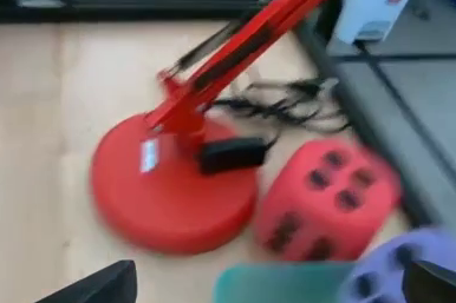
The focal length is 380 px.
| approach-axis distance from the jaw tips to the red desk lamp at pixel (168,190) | 19.6 centimeters. |
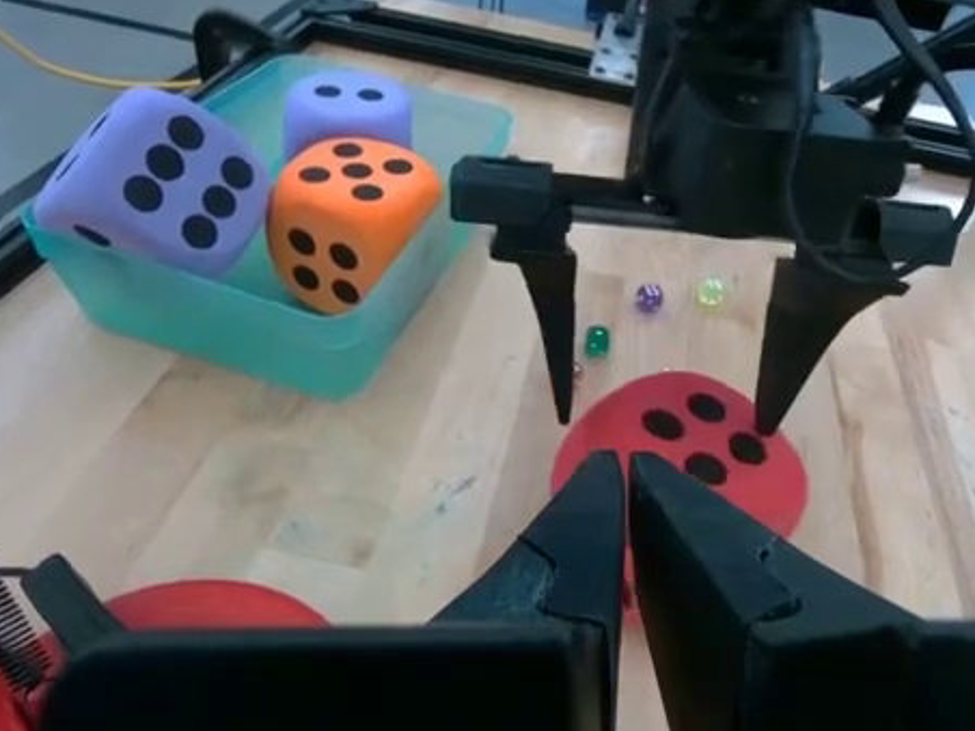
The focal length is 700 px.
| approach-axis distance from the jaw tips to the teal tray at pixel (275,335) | 22.7 centimeters. |
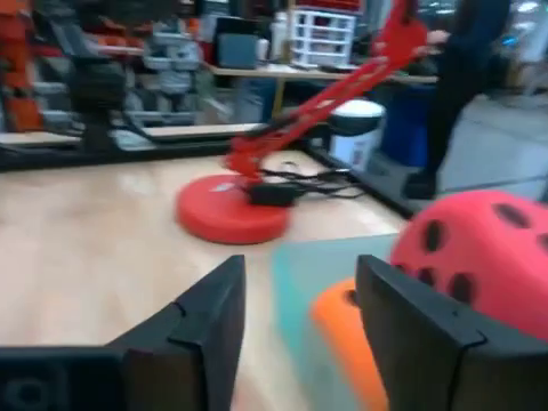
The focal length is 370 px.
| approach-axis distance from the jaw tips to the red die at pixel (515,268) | 3.0 centimeters. |
